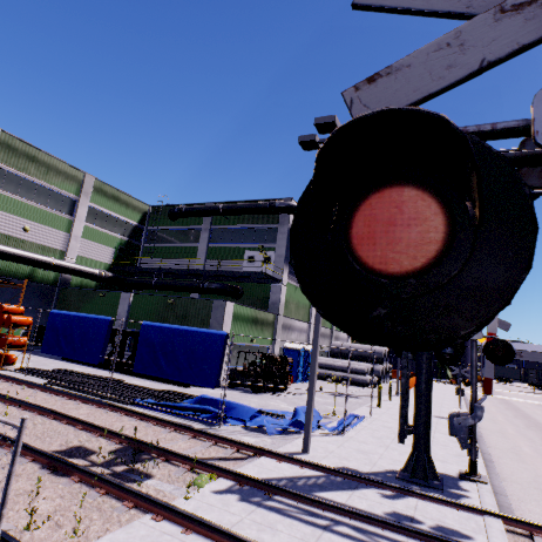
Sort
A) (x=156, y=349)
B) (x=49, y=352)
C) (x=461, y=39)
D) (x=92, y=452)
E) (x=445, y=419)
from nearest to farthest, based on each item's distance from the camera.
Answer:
(x=461, y=39)
(x=92, y=452)
(x=156, y=349)
(x=49, y=352)
(x=445, y=419)

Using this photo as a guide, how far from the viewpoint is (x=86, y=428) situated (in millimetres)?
10115

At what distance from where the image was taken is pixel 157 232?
38127 mm

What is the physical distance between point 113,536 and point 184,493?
7.29 feet

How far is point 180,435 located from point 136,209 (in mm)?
30721

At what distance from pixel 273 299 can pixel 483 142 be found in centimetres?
2966

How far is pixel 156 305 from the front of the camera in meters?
25.7

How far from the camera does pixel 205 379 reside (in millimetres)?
13186

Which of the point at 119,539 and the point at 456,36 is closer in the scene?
the point at 456,36

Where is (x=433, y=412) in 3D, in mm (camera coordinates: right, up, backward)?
(9505, -8255, -22535)

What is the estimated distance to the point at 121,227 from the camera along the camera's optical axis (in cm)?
3599

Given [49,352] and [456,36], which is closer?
[456,36]

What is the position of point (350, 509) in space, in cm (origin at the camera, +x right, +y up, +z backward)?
(146, -440, -714)

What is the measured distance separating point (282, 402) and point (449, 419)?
10.3 metres

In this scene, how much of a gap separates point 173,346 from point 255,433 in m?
4.29

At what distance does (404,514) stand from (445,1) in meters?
8.59

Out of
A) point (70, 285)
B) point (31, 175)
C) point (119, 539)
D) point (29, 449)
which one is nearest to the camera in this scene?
point (119, 539)

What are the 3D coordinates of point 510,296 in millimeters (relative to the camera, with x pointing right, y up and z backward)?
(678, -70, -1079)

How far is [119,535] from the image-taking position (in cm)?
550

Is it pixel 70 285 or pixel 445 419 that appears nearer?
pixel 445 419

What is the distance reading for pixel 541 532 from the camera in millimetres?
7666

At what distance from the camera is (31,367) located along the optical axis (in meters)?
19.1

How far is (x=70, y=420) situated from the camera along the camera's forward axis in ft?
34.4
